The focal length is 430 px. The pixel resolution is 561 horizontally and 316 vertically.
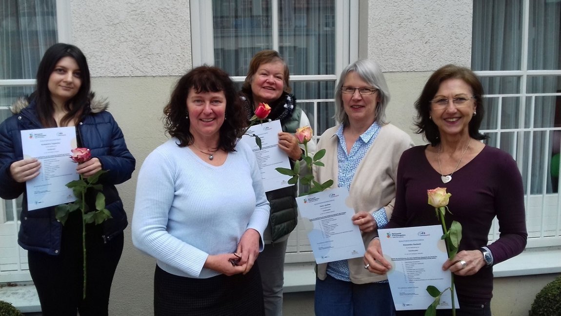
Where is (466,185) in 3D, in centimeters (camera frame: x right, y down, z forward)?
(76, 11, 178)

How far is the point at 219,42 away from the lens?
354cm

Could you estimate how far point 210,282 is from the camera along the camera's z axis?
5.94ft

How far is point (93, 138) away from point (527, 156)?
11.9 ft

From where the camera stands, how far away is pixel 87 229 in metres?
2.25

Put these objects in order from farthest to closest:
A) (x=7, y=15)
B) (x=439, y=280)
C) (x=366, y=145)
(x=7, y=15) > (x=366, y=145) > (x=439, y=280)

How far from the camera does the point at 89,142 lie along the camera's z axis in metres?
2.28

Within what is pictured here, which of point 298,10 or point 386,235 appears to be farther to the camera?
point 298,10

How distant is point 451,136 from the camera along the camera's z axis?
1901 millimetres

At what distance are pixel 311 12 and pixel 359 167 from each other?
195 centimetres

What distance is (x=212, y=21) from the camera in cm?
347

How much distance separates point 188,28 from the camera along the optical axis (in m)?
3.25

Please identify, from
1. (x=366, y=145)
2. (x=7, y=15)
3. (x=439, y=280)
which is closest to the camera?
(x=439, y=280)

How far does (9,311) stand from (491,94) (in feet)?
14.0

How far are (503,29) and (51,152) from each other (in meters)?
3.80

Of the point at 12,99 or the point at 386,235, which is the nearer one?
the point at 386,235

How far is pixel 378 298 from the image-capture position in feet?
6.98

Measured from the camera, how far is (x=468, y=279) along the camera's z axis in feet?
5.96

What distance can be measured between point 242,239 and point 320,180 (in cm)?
59

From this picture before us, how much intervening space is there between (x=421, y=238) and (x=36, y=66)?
3.22 metres

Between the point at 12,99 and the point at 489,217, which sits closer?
the point at 489,217

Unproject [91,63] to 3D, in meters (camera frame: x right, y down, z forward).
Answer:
(-1.39, -0.70, 3.19)

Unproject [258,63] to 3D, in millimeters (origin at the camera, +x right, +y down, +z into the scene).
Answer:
(-126, -551, 2527)
